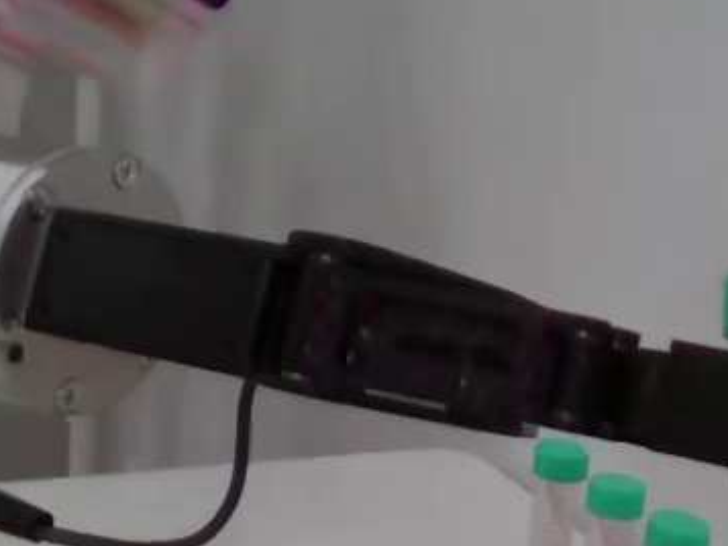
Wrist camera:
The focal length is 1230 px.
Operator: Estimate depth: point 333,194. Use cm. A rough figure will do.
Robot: 95 cm, roughly.
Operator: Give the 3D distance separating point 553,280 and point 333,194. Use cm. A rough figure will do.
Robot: roughly 30 cm
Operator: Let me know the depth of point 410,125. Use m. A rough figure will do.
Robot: Approximately 0.84 m.
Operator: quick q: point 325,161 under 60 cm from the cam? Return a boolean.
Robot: False
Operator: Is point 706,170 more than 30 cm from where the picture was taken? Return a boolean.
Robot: True
